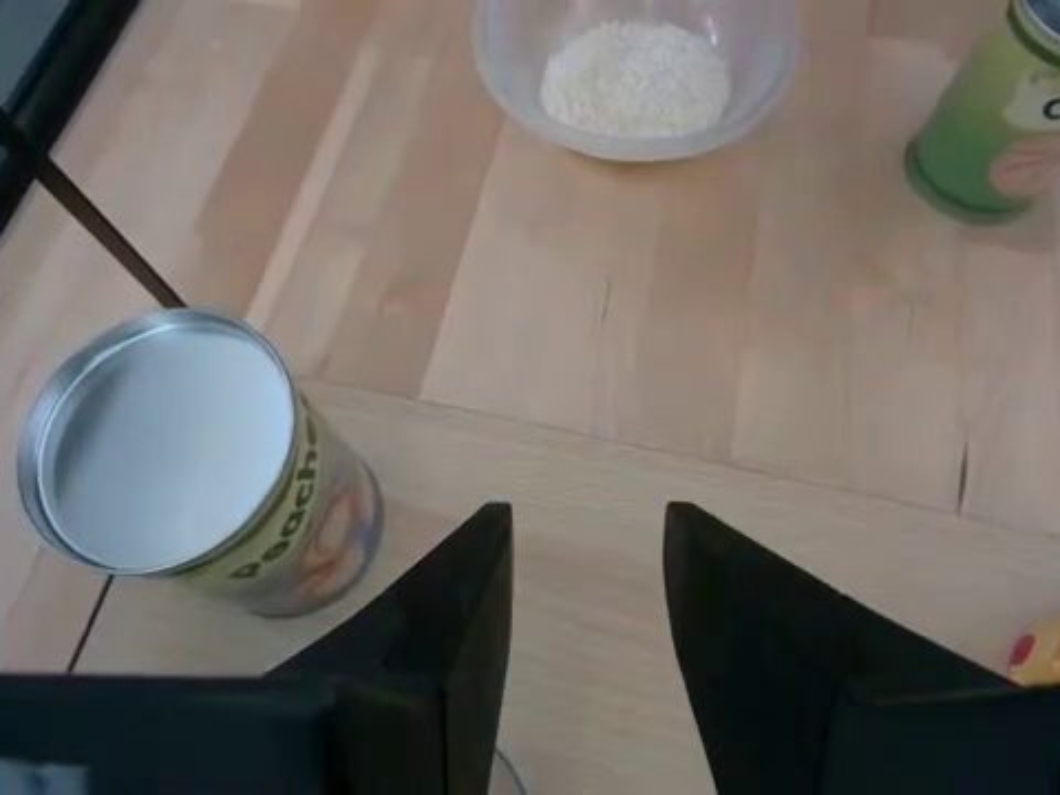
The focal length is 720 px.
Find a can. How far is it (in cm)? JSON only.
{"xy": [195, 484], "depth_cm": 17.1}
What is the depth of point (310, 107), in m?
0.398
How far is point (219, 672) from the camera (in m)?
0.244
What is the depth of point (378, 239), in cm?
36.1
